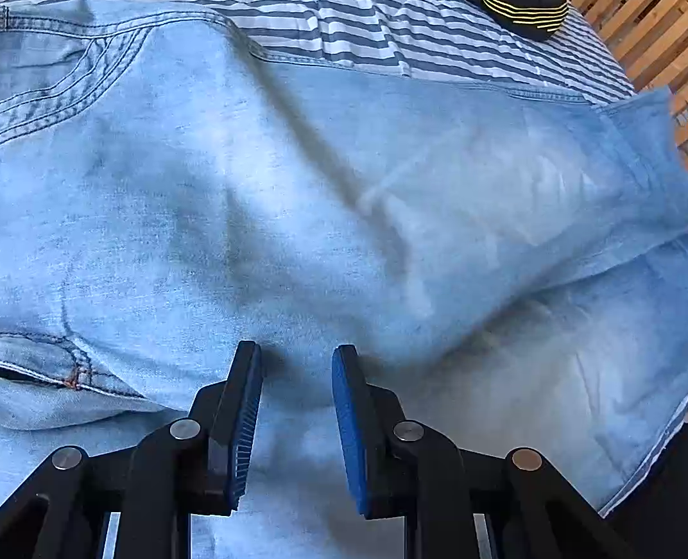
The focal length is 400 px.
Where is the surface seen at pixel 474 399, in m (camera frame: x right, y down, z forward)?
(0.081, 0.074, 0.225)

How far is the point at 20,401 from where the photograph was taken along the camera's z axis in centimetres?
11.4

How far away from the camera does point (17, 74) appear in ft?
0.507

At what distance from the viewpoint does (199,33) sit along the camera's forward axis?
0.193 metres

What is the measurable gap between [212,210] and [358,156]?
3.52 inches

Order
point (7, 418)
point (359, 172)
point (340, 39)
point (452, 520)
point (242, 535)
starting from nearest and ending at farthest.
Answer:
point (452, 520) → point (7, 418) → point (242, 535) → point (359, 172) → point (340, 39)

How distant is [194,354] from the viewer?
5.52 inches

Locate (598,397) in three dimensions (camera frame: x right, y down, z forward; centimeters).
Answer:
(21.5, 10.2, 27.0)

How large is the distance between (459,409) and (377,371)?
0.070 metres

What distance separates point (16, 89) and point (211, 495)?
24.4 centimetres

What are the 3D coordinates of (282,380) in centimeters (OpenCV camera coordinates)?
(-2.5, 4.2, 16.0)

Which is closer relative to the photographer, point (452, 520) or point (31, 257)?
point (452, 520)

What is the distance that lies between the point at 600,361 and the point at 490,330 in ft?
0.448

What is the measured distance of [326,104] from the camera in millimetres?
219

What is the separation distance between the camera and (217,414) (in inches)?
3.20

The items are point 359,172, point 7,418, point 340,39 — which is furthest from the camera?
point 340,39

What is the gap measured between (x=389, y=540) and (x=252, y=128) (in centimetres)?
22.3

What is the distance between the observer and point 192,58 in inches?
7.58

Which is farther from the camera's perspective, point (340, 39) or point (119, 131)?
point (340, 39)

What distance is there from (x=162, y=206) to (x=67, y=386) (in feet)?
0.290

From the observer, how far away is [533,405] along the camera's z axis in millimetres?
242

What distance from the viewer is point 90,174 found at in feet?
0.500

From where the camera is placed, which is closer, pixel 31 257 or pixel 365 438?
pixel 365 438
